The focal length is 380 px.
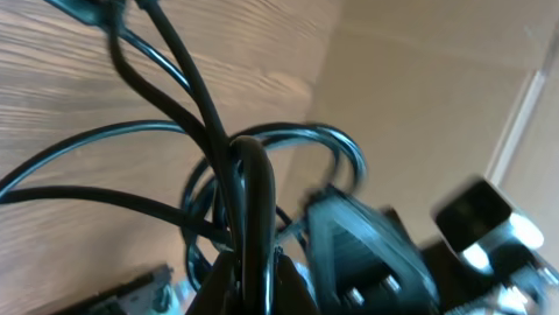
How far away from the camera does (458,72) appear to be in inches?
31.44

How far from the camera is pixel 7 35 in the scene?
12.41 inches

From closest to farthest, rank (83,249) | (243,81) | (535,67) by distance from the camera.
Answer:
1. (83,249)
2. (243,81)
3. (535,67)

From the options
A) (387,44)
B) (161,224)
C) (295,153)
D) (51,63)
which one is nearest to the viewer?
(51,63)

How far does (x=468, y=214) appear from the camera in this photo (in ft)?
0.773

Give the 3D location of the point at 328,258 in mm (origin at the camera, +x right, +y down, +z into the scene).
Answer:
(26, 53, 206)

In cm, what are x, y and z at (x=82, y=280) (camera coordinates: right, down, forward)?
(-26.7, 16.6, 50.6)

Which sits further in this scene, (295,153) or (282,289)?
(295,153)

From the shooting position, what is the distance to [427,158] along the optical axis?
0.838 m

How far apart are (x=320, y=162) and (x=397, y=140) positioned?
0.190 m

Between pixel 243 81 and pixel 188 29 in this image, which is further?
pixel 243 81

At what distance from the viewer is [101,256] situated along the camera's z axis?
521mm

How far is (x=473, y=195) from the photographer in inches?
9.43

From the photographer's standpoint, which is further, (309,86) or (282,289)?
(309,86)

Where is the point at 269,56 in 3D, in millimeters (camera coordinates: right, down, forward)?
(-19, -190, 705)

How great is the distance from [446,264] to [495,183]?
0.640m

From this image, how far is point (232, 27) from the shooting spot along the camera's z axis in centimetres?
57.8

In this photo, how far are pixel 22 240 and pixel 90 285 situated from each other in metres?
0.145

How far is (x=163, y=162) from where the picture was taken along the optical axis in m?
0.560

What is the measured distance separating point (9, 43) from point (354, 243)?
0.336 metres

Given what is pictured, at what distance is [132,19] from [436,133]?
0.664 metres

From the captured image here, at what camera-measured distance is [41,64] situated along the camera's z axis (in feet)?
1.150

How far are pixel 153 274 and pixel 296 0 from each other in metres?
0.557
